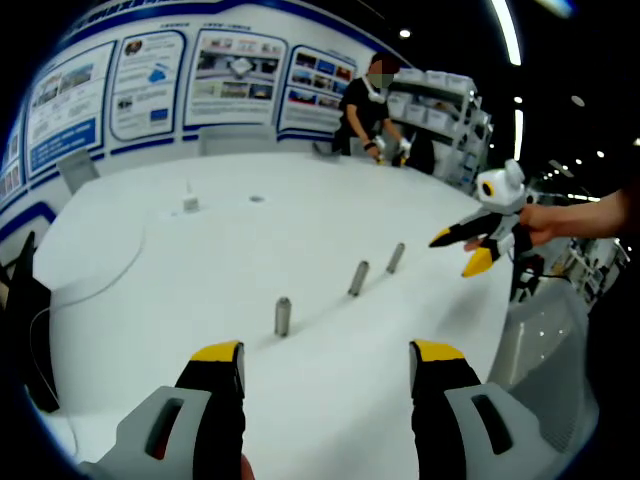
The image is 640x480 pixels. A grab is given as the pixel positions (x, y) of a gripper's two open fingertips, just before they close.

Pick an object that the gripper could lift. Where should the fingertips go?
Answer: [[346, 276], [370, 285]]

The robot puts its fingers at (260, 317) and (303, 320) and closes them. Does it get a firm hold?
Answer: Yes

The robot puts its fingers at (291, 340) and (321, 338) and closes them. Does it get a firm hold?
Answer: No

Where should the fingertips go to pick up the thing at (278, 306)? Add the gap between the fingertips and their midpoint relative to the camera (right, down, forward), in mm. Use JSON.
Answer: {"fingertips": [[271, 311], [294, 327]], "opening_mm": 31, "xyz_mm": [-43, 78, 210]}

